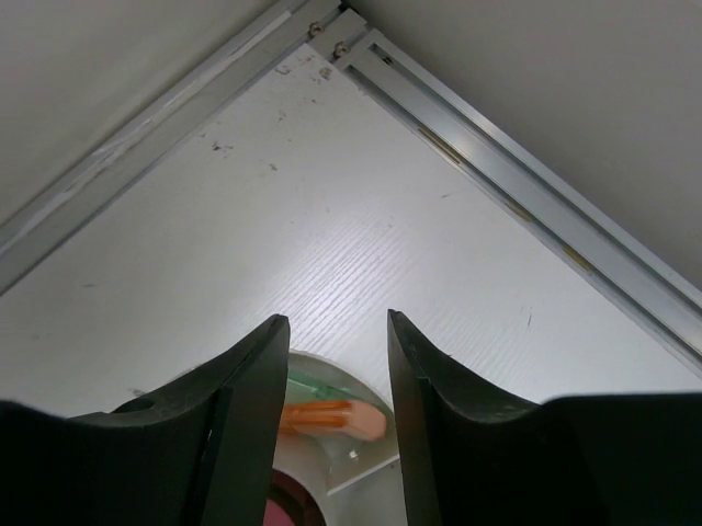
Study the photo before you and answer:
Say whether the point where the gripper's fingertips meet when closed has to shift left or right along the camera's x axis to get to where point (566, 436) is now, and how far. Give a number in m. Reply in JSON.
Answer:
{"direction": "right", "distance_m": 0.021}

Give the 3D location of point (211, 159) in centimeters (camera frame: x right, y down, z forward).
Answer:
(-10.4, -7.8, 31.6)

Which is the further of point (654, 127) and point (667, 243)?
point (667, 243)

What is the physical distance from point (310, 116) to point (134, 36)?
127mm

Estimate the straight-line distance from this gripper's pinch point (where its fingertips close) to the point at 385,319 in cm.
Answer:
14.6

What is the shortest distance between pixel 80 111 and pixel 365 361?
259 mm

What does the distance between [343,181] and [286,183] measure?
4.1 centimetres

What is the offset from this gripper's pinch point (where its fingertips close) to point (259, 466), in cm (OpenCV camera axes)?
(-1.6, 2.6, -5.1)

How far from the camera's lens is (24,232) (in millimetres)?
304

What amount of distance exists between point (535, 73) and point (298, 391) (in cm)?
26.6

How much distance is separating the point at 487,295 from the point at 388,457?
12.5cm

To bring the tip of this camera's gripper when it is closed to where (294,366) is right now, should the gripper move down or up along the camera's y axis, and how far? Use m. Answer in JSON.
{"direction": "down", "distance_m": 0.046}

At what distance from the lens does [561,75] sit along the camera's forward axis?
0.28m

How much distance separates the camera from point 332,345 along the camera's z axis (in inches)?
11.26

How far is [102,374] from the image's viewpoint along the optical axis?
0.906 ft

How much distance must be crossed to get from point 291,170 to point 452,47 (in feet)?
0.52

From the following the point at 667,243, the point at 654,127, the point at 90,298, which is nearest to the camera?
the point at 654,127

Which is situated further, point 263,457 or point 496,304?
point 496,304

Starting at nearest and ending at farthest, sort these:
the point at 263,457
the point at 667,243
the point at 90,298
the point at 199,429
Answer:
the point at 199,429 < the point at 263,457 < the point at 90,298 < the point at 667,243

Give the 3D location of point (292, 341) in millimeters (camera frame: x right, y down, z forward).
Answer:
(-40, 49, 286)

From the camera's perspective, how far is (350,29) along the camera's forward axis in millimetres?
367

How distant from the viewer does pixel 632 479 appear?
30mm

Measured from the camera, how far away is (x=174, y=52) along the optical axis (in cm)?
32.4

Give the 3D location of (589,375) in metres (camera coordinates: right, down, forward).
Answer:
(0.158, 0.073, 0.287)

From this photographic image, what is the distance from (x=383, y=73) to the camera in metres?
0.36

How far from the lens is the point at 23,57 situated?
24.0cm
